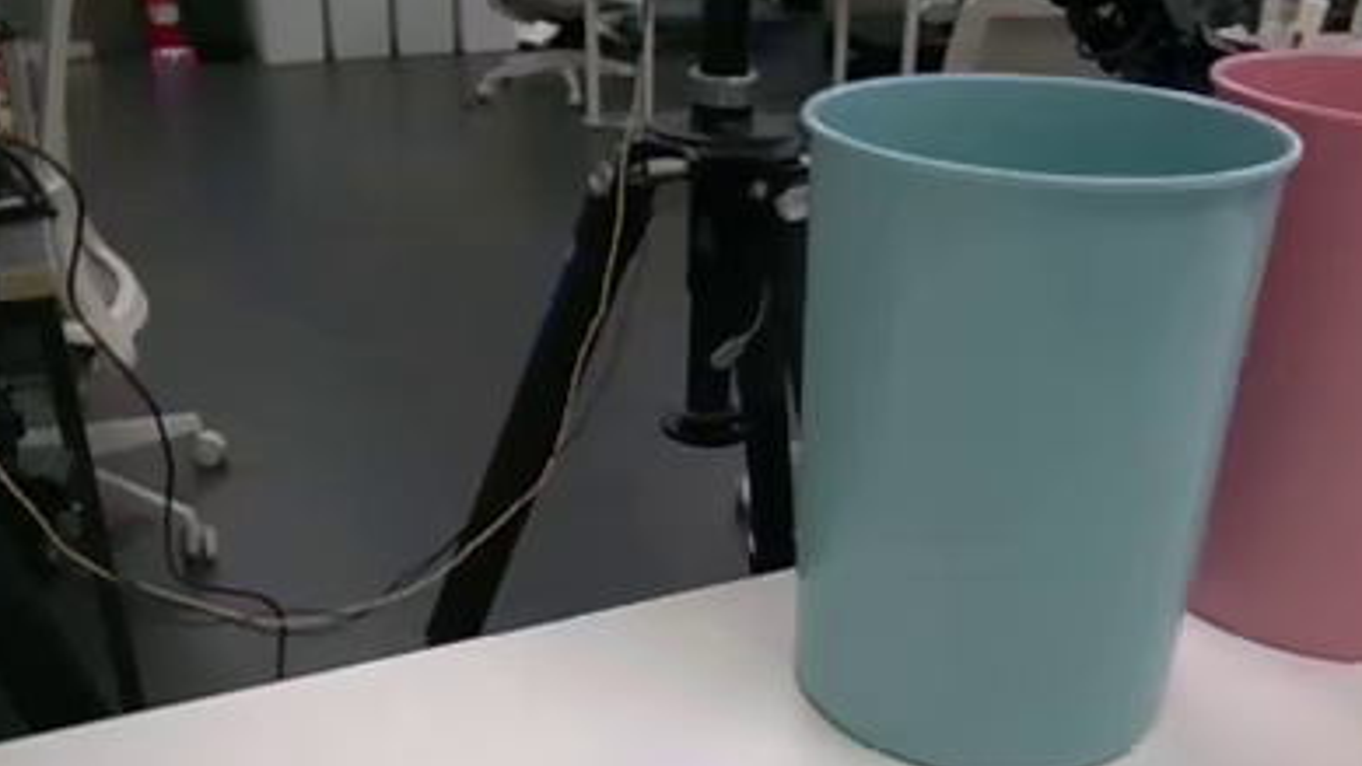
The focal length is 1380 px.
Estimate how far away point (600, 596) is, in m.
2.273
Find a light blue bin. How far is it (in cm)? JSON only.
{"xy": [1020, 372], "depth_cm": 41.9}
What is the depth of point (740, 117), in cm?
87.4
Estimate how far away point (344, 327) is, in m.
3.329
